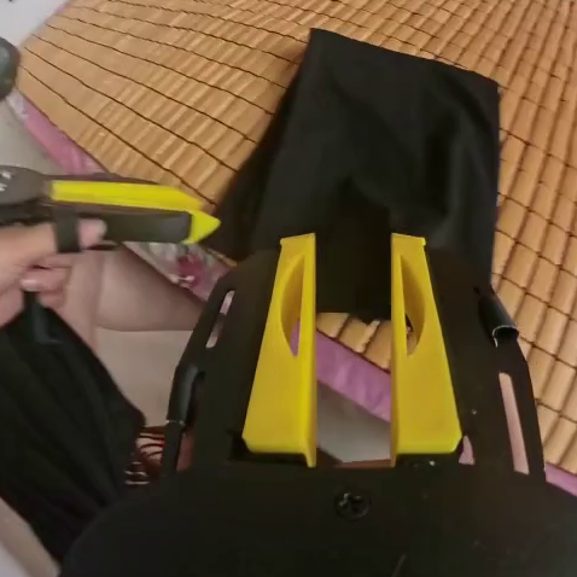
What's nearer the camera in this picture, the spot at pixel [360, 53] or the spot at pixel [371, 277]?
Answer:
The spot at pixel [371, 277].
Report the point-to-point distance between the spot at pixel [273, 30] and the spot at pixel [360, 53]. [centimetres]
Answer:
14.1 centimeters.
camera to the spot at pixel [269, 415] distance pls
[centimetres]
Answer:
6.9 centimeters.
How far is the spot at pixel [359, 530] from where the picture was taken? [centimetres]
Answer:
4.5 centimeters.
What's the depth of the spot at pixel [273, 30] in this frame? [centimetres]
Answer:
38.0 centimeters.
